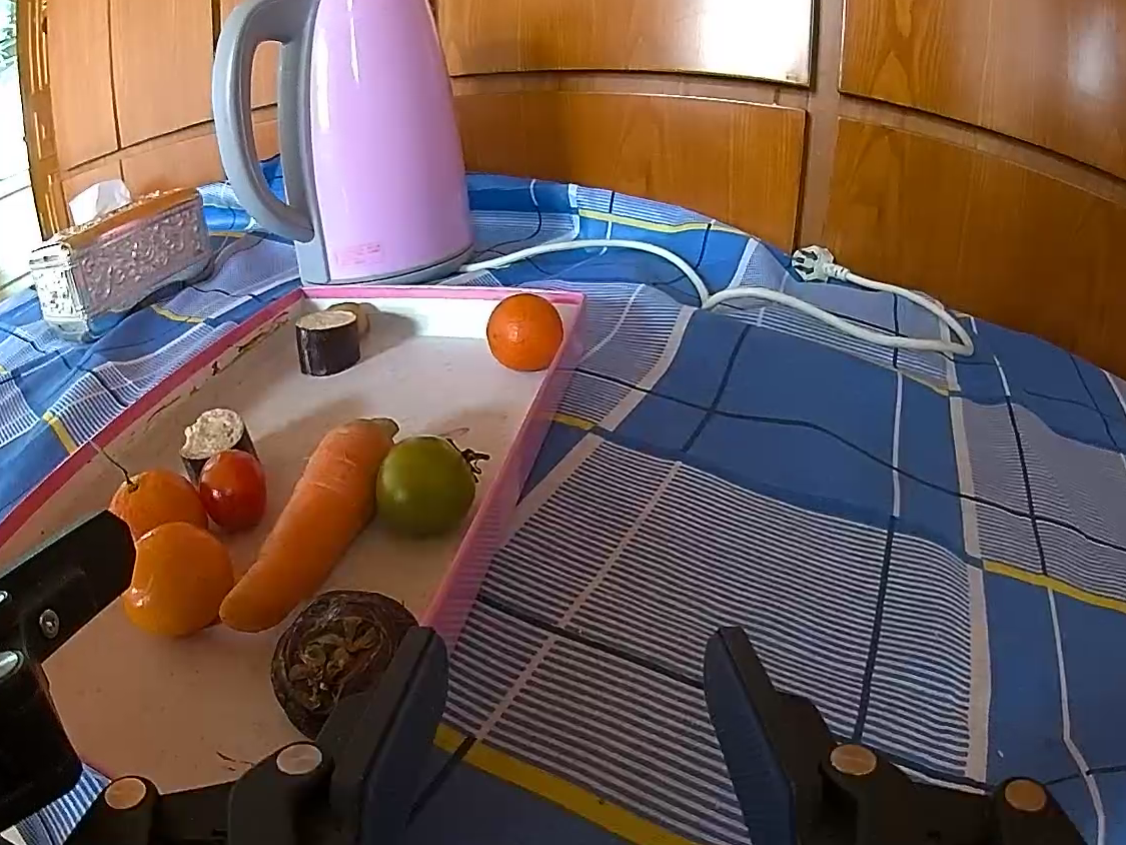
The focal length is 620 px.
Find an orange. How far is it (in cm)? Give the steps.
Position in the image: (523, 324)
Endpoints: (506, 366), (541, 297)
Apparent span = √((541 - 506)² + (366 - 297)²) = 77 px
Physical span ≈ 3.8 cm
Distance from the camera = focal length · physical span / apparent span = 620 · 3.8 / 77 = 30.6 cm
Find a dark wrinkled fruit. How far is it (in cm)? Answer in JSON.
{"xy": [339, 645], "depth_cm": 14.0}
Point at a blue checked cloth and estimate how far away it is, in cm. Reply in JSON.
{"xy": [1007, 564], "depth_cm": 21.0}
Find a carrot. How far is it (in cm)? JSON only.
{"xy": [328, 510], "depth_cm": 18.7}
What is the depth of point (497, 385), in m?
0.296
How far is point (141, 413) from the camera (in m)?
0.237
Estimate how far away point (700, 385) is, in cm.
31.2
